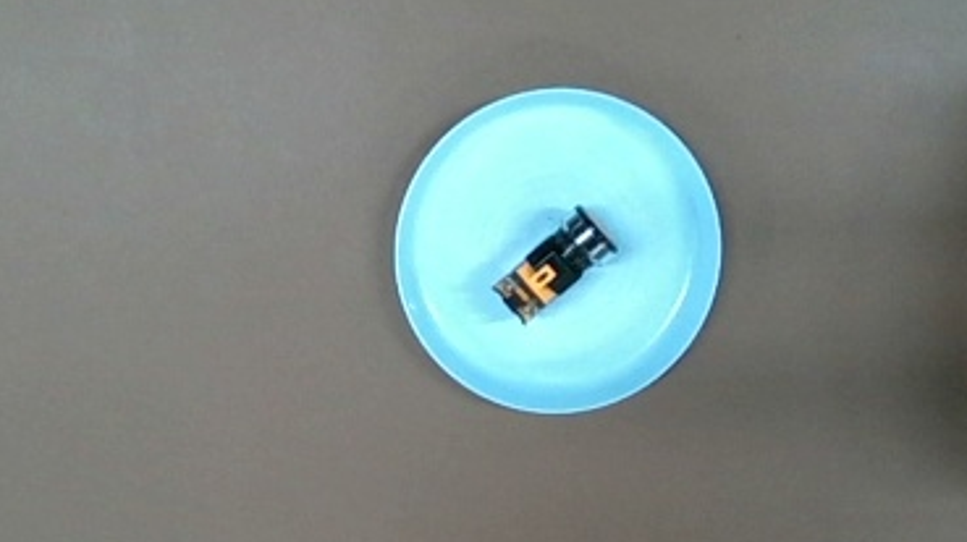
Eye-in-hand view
Can you estimate how wide the blue plate at 535,155 actually is?
=> ~18.6 cm
